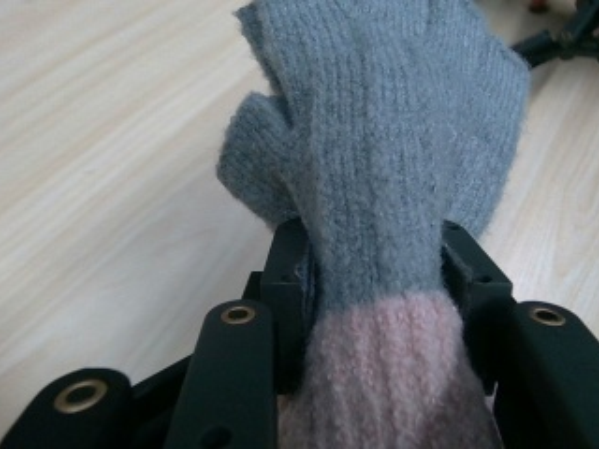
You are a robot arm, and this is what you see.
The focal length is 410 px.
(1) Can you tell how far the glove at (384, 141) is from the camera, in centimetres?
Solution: 9.1
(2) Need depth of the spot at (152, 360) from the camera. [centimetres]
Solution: 18.4
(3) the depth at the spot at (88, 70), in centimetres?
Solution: 24.2
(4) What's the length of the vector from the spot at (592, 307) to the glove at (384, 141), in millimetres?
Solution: 204
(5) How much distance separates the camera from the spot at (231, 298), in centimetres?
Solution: 19.8
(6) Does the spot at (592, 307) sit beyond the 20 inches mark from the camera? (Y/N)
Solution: N.
